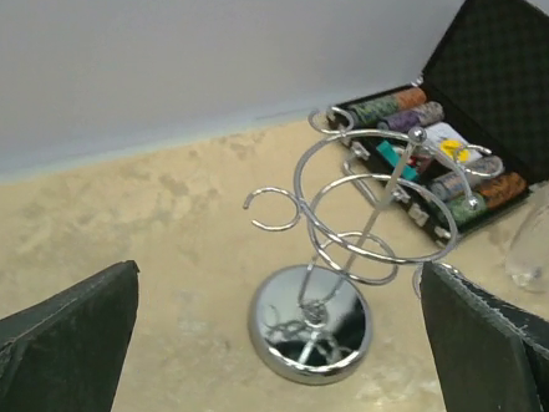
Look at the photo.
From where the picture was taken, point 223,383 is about 0.521 metres away.
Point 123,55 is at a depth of 0.631 metres.
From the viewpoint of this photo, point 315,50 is 0.775 metres away.
